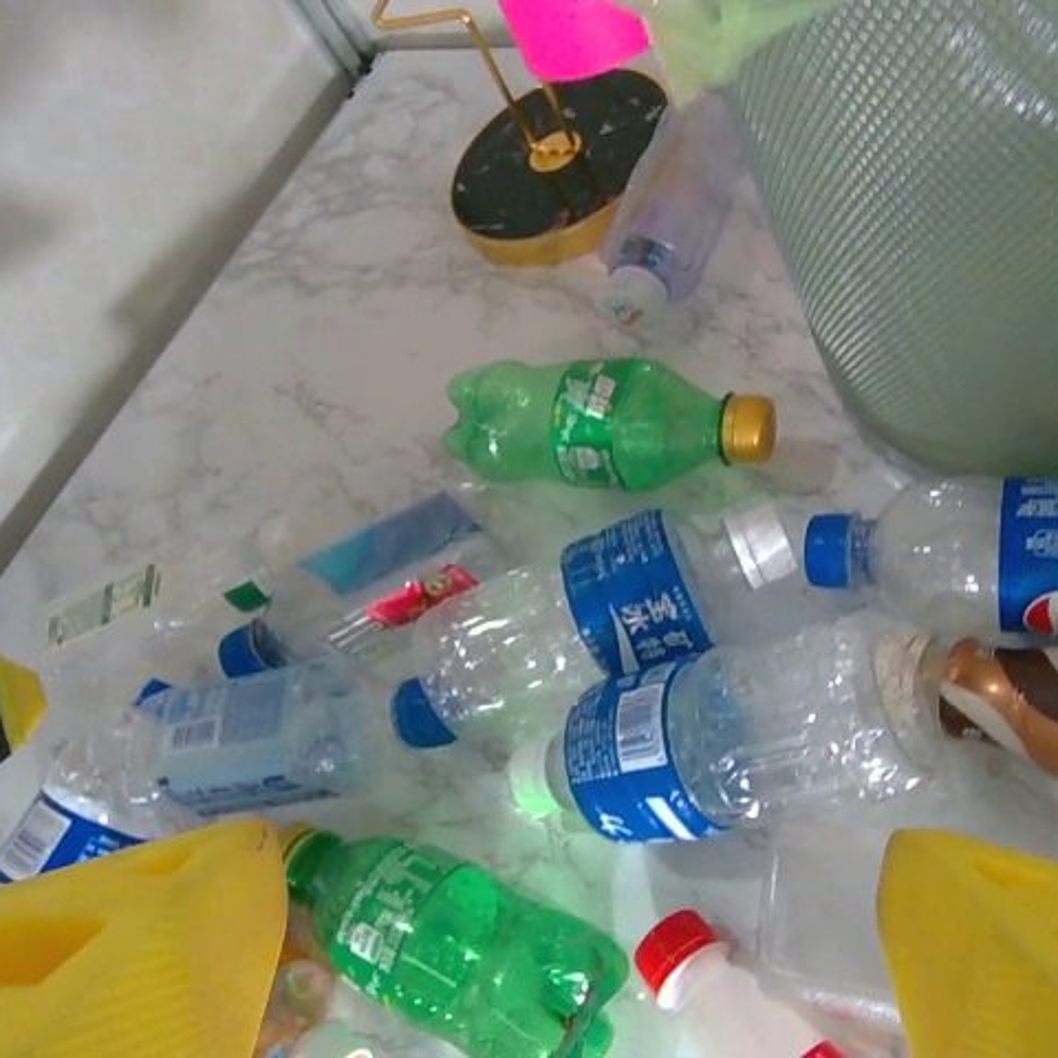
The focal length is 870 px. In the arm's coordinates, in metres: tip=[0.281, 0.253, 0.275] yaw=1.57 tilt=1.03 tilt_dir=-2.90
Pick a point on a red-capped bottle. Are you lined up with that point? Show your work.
Red-capped bottle: pixel (721, 999)
Going straight down, the gripper lands at: (848, 995)
Error right in the picture ≈ -0.052 m
Error up in the picture ≈ 0.002 m
Picture right, in the arm's axes = (cos(yaw), sin(yaw)) = (cos(1.57), sin(1.57)) = (0.001, 1.000)
Picture up, in the arm's axes = (-sin(yaw), cos(yaw)) = (-1.000, 0.001)
Move = error right * picture right + error up * picture up = -0.052 * (0.001, 1.000) + 0.002 * (-1.000, 0.001) = (-0.002, -0.052) m
Goal = tip + move = (0.281, 0.253) + (-0.002, -0.052) = (0.279, 0.201) m
Distance to move = sqrt((-0.002)^2 + (-0.052)^2) = 0.052 m
Lined up (within 0.02 m)? 0.052 >= 0.02, so no
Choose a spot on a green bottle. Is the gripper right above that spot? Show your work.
Green bottle: pixel (435, 929)
Going straight down, the gripper lands at: (848, 995)
Error right in the picture ≈ -0.140 m
Error up in the picture ≈ 0.024 m
Picture right, in the arm's axes = (cos(yaw), sin(yaw)) = (cos(1.57), sin(1.57)) = (0.001, 1.000)
Picture up, in the arm's axes = (-sin(yaw), cos(yaw)) = (-1.000, 0.001)
Move = error right * picture right + error up * picture up = -0.140 * (0.001, 1.000) + 0.024 * (-1.000, 0.001) = (-0.024, -0.140) m
Goal = tip + move = (0.281, 0.253) + (-0.024, -0.140) = (0.257, 0.113) m
Distance to move = sqrt((-0.024)^2 + (-0.140)^2) = 0.142 m
Lined up (within 0.02 m)? 0.142 >= 0.02, so no
